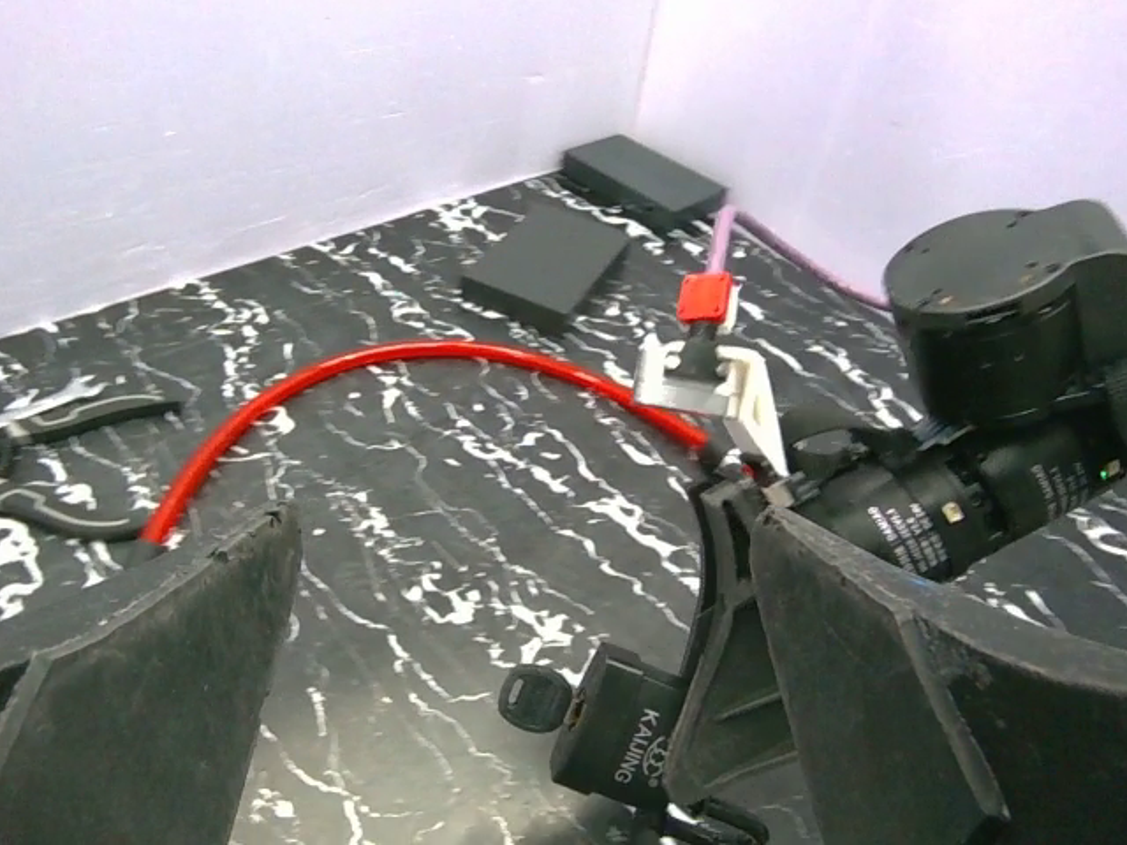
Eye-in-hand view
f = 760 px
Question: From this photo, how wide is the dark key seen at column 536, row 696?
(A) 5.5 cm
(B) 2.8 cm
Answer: B

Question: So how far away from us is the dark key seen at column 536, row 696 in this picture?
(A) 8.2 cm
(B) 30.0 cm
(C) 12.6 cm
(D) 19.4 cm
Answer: B

